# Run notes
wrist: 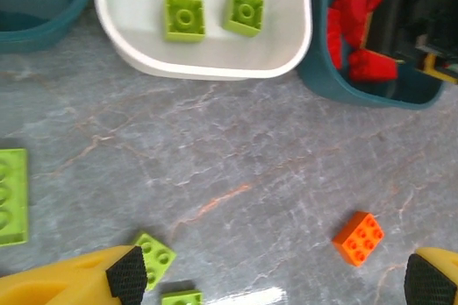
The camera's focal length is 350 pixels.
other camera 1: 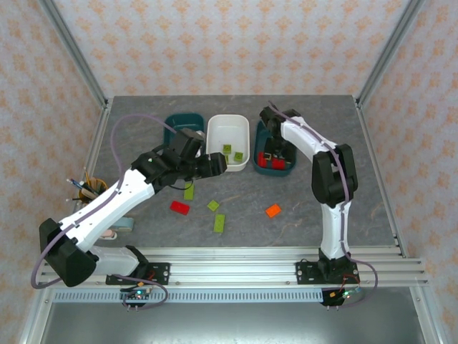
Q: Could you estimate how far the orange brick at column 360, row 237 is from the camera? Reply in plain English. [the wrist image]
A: 14 in, roughly.
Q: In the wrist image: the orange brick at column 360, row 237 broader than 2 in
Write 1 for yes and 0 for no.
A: 0
